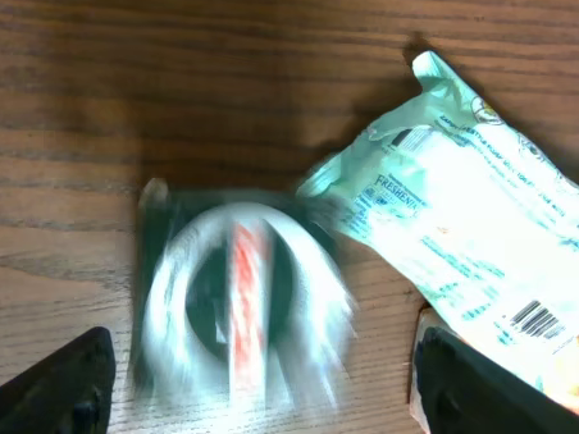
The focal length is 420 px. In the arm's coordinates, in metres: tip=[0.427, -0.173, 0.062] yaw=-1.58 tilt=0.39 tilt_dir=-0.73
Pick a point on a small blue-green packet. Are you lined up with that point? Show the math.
Small blue-green packet: pixel (516, 254)
Spot straight below the gripper: (227, 291)
Gap right in the picture ≈ 0.101 m
Gap up in the picture ≈ 0.009 m
Picture right, in the arm's axes = (cos(yaw), sin(yaw)) = (cos(-1.58), sin(-1.58)) = (-0.009, -1.000)
Picture up, in the arm's axes = (-sin(yaw), cos(yaw)) = (1.000, -0.009)
Move = gap right × picture right + gap up × picture up = 0.101 × (-0.009, -1.000) + 0.009 × (1.000, -0.009) = (0.008, -0.101) m
New position = tip + move = (0.427, -0.173) + (0.008, -0.101) = (0.435, -0.274) m
Length of the move = √(0.008² + (-0.101)²) = 0.101 m
Lined up (within 0.02 m)? 0.101 ≥ 0.02, so no
